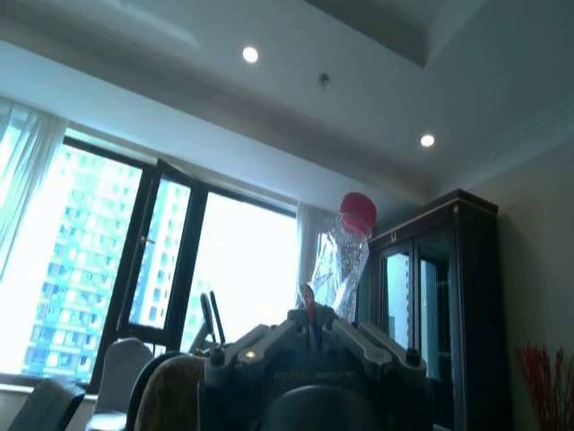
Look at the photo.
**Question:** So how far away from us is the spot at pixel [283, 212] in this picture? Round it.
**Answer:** Seen from the camera, the spot at pixel [283, 212] lies at a depth of 10 feet.

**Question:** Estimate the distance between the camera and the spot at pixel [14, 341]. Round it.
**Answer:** The camera is separated from the spot at pixel [14, 341] by 7 feet.

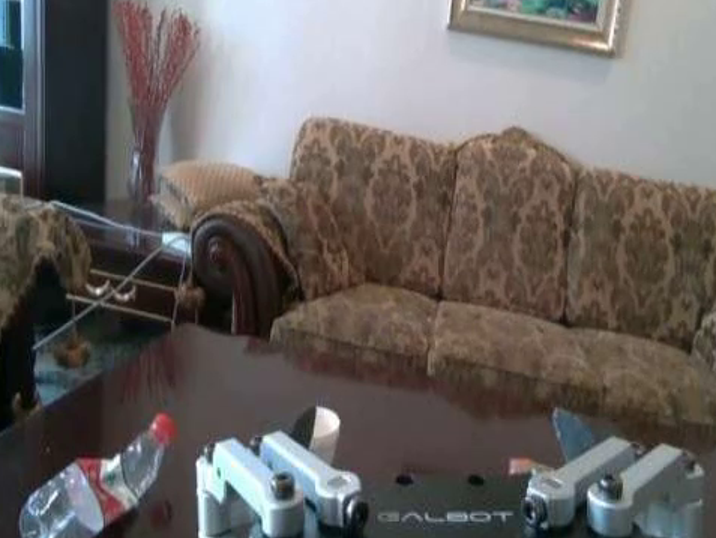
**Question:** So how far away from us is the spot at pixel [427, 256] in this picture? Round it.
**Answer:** Seen from the camera, the spot at pixel [427, 256] lies at a depth of 7 feet.

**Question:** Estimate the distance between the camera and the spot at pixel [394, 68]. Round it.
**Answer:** The camera is separated from the spot at pixel [394, 68] by 8 feet.

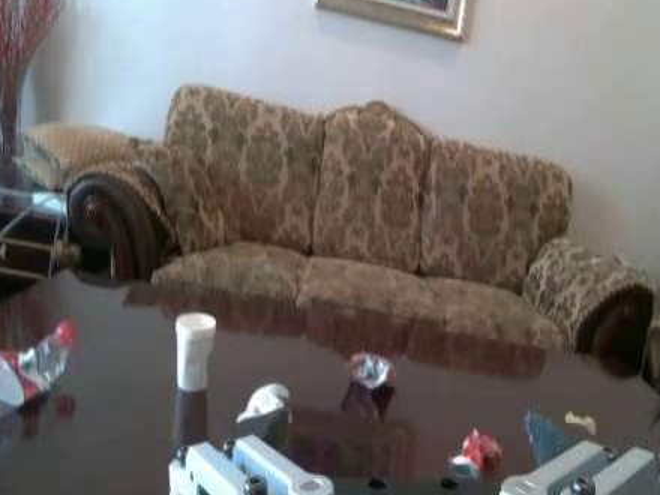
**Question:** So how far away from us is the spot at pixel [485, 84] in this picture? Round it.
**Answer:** Seen from the camera, the spot at pixel [485, 84] lies at a depth of 9 feet.

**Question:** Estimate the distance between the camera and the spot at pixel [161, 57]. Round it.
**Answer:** The camera is separated from the spot at pixel [161, 57] by 9 feet.

